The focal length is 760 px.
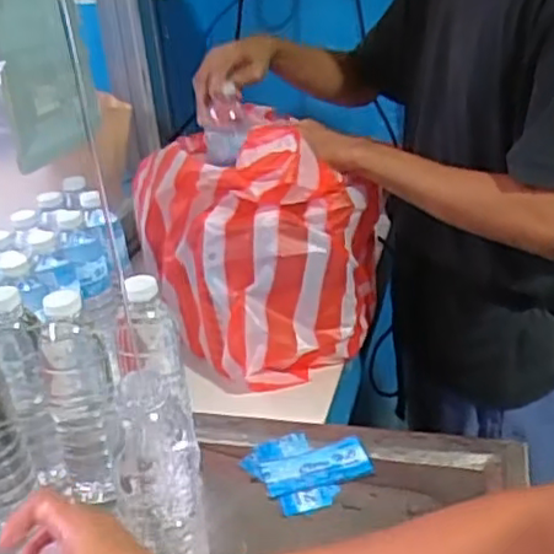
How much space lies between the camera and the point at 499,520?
40.9 cm

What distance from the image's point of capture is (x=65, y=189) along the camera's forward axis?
1.056 metres

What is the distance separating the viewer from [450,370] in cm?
102.7

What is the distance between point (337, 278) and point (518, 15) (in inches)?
13.83

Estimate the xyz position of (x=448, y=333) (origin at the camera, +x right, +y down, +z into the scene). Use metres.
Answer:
(0.226, 0.074, 1.018)

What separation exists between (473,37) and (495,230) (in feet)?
0.766

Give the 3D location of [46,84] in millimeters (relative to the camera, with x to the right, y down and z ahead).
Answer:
(-324, -270, 1051)

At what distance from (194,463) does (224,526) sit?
160 millimetres

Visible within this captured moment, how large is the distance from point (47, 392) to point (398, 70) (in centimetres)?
68.8

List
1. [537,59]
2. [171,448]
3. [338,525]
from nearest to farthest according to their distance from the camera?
[171,448] → [338,525] → [537,59]

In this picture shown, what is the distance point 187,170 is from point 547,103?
38.8 cm

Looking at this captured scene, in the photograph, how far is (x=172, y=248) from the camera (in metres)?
0.930

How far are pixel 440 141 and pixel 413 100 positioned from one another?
222mm

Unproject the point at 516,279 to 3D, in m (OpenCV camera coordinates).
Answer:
(0.275, 0.002, 0.887)

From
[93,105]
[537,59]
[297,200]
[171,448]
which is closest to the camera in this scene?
[171,448]

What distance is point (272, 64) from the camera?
3.343 ft

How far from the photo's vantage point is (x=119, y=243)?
101.8 centimetres

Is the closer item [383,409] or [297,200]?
[297,200]

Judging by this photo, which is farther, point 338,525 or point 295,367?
point 295,367

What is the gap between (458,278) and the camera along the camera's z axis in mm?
969

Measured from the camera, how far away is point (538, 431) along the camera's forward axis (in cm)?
104.1

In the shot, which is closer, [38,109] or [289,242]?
[289,242]

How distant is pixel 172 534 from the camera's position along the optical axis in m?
0.561
